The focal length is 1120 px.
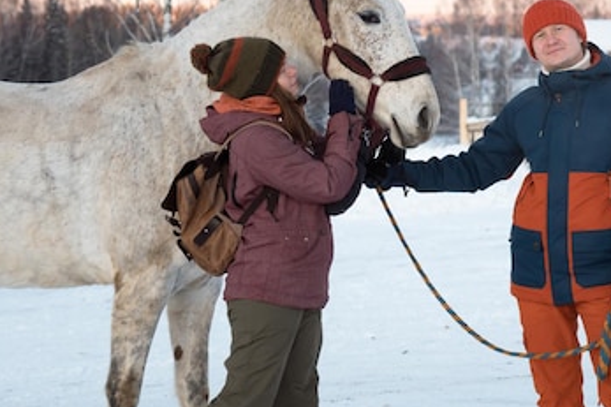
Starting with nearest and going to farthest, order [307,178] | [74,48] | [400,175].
[307,178]
[400,175]
[74,48]

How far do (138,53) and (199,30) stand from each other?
0.28 m

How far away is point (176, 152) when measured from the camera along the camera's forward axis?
4.11m

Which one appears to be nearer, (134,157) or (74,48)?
(134,157)

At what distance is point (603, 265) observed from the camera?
3.68 m

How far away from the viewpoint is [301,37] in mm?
4097

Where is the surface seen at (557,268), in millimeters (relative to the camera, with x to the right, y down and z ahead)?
(833, 216, 3727)

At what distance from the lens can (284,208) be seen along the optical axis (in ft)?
11.6

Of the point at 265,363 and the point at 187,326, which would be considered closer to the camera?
the point at 265,363

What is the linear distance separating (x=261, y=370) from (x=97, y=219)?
983 millimetres

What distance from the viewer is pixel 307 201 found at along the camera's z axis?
3481 millimetres

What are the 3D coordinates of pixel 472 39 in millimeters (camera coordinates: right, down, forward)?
(7019, -6881, 47109)

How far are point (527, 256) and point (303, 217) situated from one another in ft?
2.67

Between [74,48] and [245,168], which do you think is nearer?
[245,168]

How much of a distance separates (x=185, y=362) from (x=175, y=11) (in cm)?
1926

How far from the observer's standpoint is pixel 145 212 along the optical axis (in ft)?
13.2

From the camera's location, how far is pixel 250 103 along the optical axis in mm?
3567

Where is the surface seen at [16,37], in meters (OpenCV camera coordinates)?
(-15.12, -8.67, 57.92)

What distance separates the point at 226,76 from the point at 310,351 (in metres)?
0.95

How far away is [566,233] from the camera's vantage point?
3710 millimetres

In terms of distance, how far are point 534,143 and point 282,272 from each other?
3.34 ft

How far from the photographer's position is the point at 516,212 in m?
3.90

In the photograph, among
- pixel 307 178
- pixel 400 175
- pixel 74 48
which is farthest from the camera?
pixel 74 48
